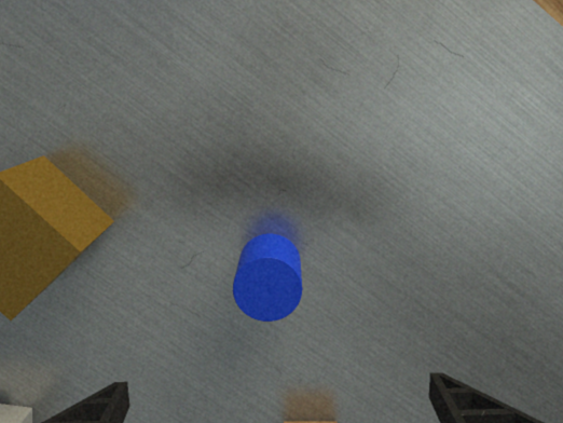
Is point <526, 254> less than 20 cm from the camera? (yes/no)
no
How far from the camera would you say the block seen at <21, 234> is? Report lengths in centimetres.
Maybe 23.0 cm.
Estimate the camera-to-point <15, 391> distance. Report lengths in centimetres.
Close to 30.3 cm.
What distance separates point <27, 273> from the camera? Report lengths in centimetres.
Maybe 23.5 cm.
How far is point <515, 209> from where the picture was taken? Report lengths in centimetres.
Close to 27.3 cm.
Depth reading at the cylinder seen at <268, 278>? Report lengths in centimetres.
Maybe 24.6 cm.
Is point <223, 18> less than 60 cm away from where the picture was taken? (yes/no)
yes
